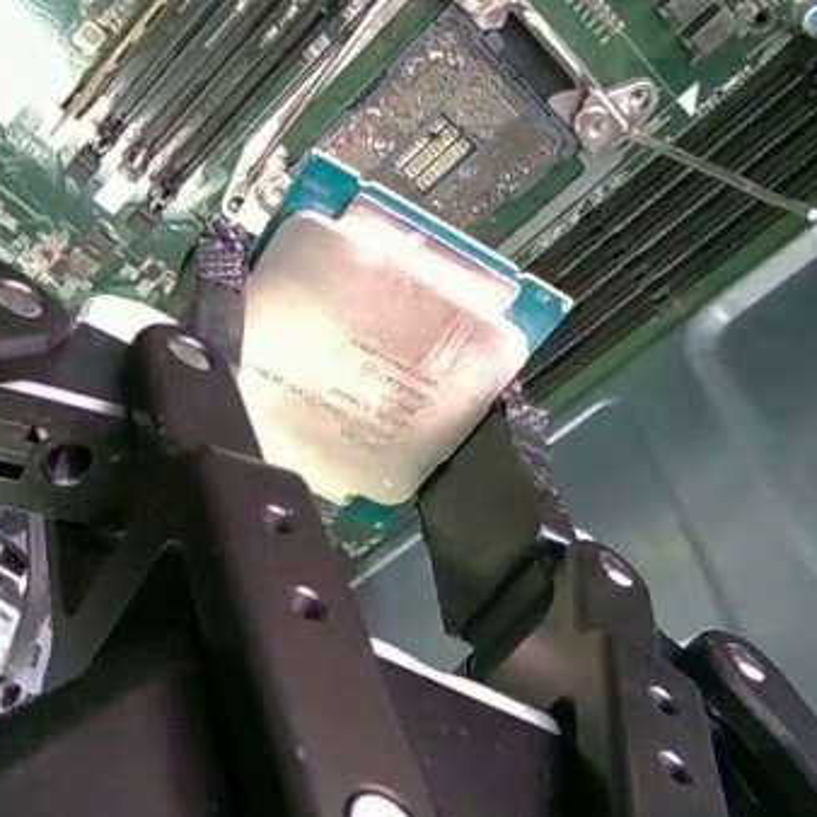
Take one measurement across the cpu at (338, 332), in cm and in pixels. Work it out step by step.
Actual span ≈ 4.2 cm
Opposite edges: (247, 278), (480, 417)
Apparent span = √((480 − 247)² + (417 − 278)²) = 271 px
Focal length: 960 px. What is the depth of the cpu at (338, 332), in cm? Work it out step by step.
Depth = focal length × actual span / apparent span = 960 × 4.2 / 271 = 14.9 cm
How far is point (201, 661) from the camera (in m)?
0.08
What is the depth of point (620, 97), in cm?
24.6
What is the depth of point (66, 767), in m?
0.06
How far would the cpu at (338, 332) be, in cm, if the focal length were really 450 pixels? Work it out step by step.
Depth = focal length × actual span / apparent span = 450 × 4.2 / 271 = 7.0 cm
